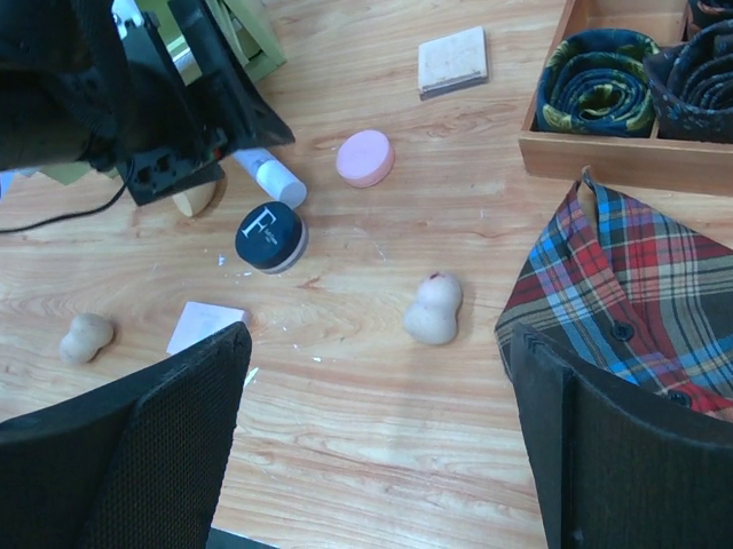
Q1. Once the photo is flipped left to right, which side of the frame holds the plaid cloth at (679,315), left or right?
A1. left

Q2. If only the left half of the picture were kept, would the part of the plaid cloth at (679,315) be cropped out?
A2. yes

